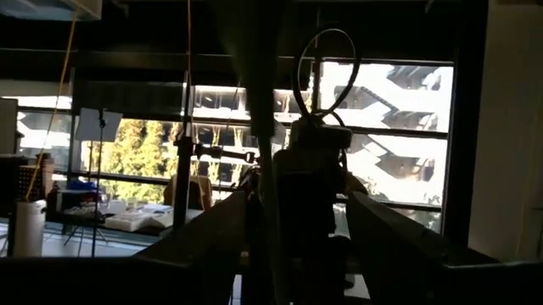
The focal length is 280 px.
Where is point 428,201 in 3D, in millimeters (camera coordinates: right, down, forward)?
(1801, 540, 3187)

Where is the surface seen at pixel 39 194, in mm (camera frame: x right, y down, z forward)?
(-1660, 279, 1922)

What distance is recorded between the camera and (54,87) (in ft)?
11.298

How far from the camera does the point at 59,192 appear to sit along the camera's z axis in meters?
2.062

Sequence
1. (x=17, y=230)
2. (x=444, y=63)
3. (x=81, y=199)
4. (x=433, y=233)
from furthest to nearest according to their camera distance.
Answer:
(x=444, y=63)
(x=81, y=199)
(x=17, y=230)
(x=433, y=233)

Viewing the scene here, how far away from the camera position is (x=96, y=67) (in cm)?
347.6

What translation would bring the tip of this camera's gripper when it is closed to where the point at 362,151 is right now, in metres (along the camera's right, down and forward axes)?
(1.042, -0.065, 3.144)

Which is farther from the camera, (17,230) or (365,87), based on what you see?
(365,87)

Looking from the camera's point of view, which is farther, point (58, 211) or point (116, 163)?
point (116, 163)

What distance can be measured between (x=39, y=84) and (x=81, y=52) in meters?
0.661

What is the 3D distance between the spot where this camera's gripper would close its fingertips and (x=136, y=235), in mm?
2073

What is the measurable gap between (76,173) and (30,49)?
5.488 feet

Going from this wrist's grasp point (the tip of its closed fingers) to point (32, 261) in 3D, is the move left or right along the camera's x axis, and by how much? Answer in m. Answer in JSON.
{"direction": "left", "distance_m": 0.041}

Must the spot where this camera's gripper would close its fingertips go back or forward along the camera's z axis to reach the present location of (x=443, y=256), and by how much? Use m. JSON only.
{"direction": "back", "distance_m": 0.050}

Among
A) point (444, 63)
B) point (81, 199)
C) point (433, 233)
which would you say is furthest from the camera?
point (444, 63)

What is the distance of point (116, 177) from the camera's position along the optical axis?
11.494 ft

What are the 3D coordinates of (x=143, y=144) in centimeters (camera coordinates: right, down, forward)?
(-166.0, -13.6, 348.8)

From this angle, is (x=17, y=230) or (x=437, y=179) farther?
(x=437, y=179)

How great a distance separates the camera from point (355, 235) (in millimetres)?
97

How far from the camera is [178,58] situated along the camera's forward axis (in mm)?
3352

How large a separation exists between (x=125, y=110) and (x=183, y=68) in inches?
36.88

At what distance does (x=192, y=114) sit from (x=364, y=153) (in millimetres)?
2160

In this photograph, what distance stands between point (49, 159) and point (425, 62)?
3.686m

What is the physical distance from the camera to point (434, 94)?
3.105 metres

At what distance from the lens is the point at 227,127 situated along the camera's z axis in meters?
3.408

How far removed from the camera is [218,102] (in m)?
3.406

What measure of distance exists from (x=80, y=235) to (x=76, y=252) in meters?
0.361
